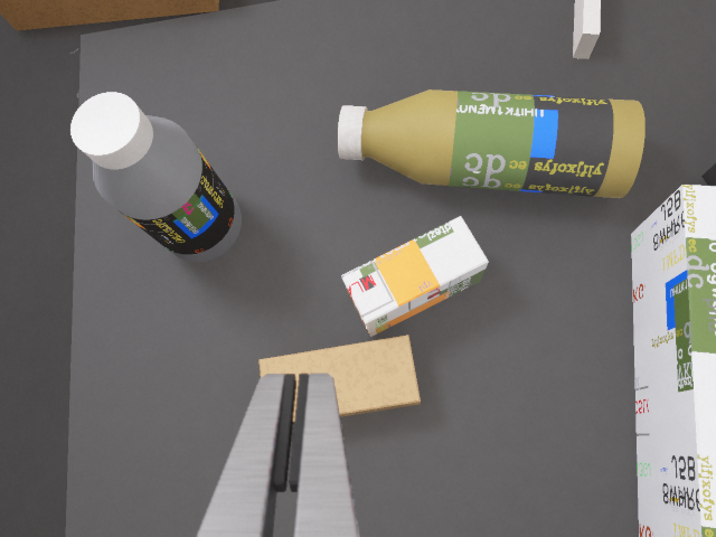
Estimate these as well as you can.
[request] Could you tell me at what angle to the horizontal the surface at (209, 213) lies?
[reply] 90 degrees
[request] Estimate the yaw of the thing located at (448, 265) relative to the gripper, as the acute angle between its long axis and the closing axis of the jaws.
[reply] 26 degrees
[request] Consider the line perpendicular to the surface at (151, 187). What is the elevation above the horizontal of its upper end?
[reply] 28 degrees
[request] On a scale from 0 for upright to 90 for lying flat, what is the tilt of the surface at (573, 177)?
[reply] 23 degrees
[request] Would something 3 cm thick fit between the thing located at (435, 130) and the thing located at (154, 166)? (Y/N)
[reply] Y
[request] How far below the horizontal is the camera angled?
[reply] 72 degrees
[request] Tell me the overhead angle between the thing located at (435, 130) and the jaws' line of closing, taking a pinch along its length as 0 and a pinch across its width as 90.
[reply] 8 degrees
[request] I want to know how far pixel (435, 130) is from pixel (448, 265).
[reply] 7 cm
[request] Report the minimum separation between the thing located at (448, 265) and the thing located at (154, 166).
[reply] 8 cm
